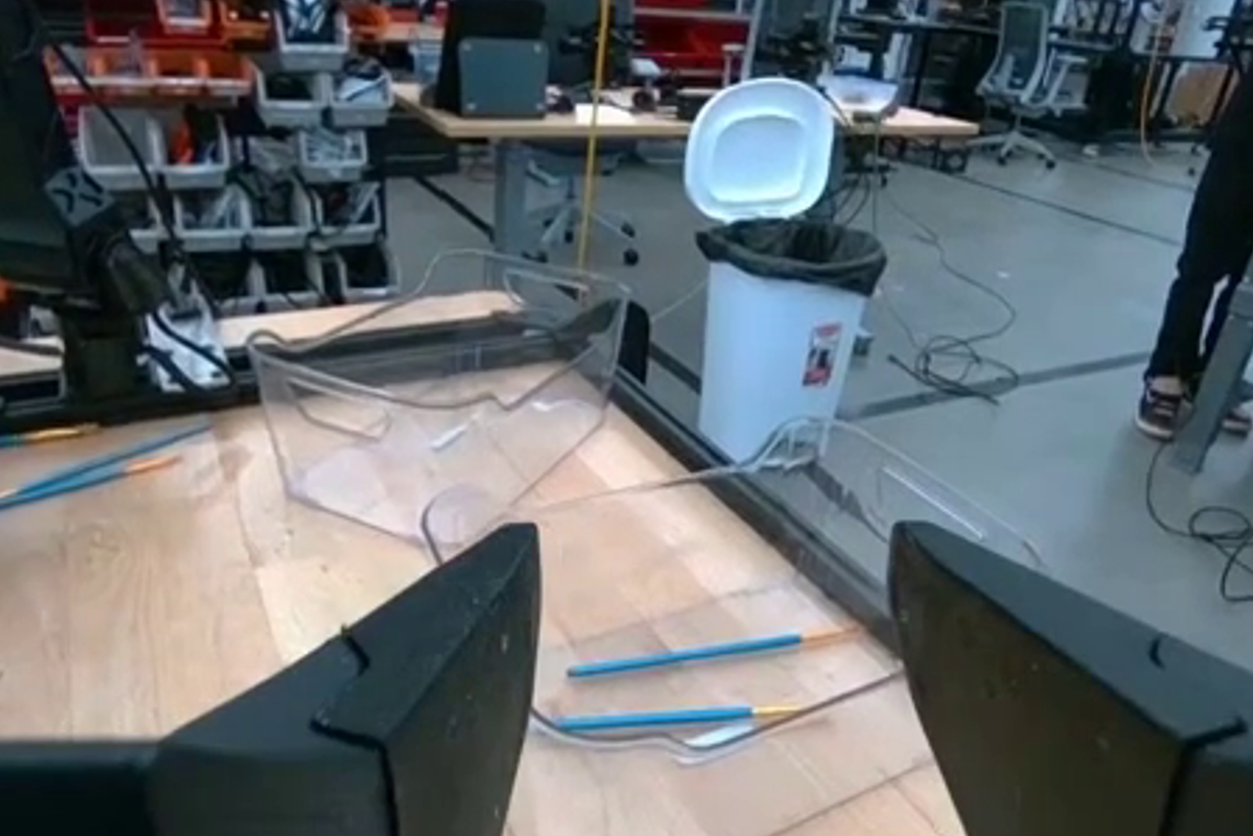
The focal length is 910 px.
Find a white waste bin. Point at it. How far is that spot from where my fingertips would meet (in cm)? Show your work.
Where the fingertips would meet: at (714, 555), depth ≈ 10.9 cm
White waste bin: at (792, 269), depth ≈ 208.7 cm
Ahead = object depth − fingertip depth = 208.7 − 10.9 = 197.8 cm
Right of the fingertips ≈ 37.3 cm
Down from the fingertips ≈ -32.2 cm
Total distance = √(ahead² + right² + down²) = √(197.8² + 37.3² + (-32.2)²) = 203.8 cm
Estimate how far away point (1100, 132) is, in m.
5.88
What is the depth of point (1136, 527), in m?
2.25
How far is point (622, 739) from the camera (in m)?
0.43
